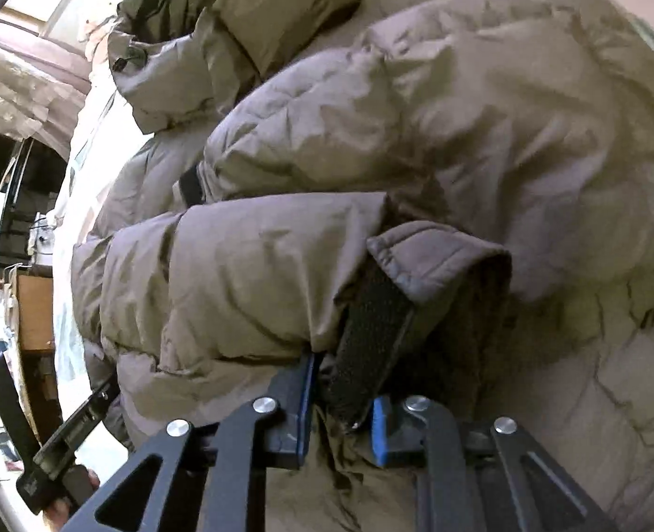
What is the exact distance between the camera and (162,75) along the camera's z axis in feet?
0.619

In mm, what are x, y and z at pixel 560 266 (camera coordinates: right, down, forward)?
(95, -1, 91)

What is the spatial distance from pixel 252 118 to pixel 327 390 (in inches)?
5.64

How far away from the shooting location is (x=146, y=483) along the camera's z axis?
0.047 meters

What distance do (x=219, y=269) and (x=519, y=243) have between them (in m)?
0.125

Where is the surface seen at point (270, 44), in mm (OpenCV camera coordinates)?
(-45, -168, 170)

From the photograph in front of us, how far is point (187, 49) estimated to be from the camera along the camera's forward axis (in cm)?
17.0

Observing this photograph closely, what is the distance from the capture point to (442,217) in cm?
12.3

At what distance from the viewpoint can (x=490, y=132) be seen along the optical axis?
3.89 inches

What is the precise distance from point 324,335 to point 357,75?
0.120m

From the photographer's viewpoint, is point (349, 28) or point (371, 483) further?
point (349, 28)

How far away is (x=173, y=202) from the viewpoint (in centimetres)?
21.4

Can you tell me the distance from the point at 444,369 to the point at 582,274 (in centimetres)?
7.3

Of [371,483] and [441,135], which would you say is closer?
[441,135]

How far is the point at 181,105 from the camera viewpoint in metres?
0.209

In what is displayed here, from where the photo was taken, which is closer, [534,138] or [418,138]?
[534,138]

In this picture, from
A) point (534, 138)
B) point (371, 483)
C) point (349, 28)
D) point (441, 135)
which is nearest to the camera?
point (534, 138)

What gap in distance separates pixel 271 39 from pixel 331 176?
14.2 cm

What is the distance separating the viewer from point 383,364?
0.081 metres

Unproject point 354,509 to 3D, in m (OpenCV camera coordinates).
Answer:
(0.015, 0.152, 0.134)

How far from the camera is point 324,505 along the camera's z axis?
141mm

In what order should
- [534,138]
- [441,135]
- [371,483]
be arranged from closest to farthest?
1. [534,138]
2. [441,135]
3. [371,483]

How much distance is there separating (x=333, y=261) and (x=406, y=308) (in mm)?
33
